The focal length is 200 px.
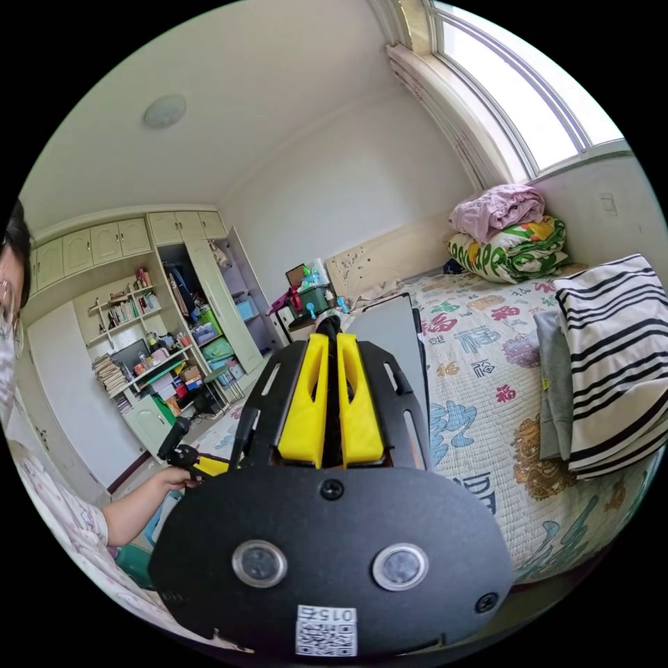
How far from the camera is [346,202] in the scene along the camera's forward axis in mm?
2424

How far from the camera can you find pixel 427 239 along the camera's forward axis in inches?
86.18

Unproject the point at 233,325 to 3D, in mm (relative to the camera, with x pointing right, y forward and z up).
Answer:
(-1760, 3162, 264)

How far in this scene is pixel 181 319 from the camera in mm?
2416

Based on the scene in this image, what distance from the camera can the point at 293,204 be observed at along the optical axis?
2686mm

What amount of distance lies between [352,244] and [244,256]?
6.943 feet

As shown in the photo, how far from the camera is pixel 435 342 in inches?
30.49

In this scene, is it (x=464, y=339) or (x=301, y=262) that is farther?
(x=301, y=262)

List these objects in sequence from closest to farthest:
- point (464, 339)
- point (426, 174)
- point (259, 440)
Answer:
point (259, 440), point (464, 339), point (426, 174)

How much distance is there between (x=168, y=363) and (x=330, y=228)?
10.384ft

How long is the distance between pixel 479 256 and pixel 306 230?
2.513 m

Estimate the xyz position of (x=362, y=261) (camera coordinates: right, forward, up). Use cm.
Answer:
(39.3, 263.0, 110.6)

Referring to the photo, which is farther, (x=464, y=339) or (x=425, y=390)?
(x=464, y=339)

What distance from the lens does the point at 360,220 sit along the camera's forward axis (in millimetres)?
2461

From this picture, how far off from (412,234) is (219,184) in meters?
3.418

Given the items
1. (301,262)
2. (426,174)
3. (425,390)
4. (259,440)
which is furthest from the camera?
(301,262)

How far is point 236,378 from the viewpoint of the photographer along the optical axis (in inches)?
120.03

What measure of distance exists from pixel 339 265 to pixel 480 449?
282.8cm

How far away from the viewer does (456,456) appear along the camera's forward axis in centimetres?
31.5

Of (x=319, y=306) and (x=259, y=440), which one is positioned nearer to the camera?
(x=259, y=440)

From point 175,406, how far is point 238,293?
231.3 centimetres

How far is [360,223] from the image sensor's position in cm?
247.8

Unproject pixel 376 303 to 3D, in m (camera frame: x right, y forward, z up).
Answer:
(0.452, 2.040, 0.398)
